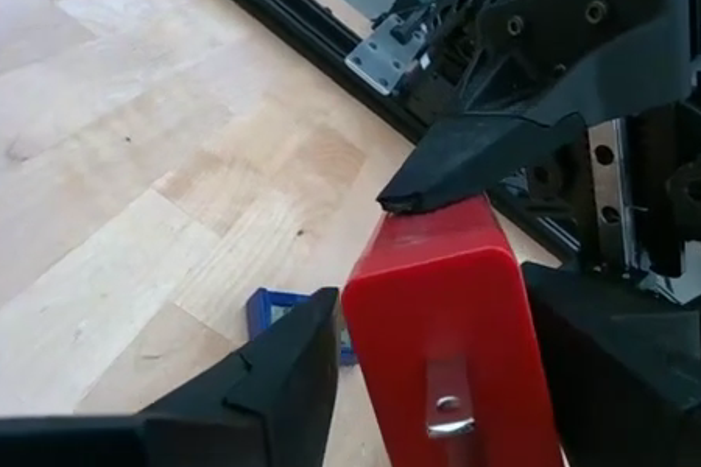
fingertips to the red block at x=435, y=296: 0.035 m
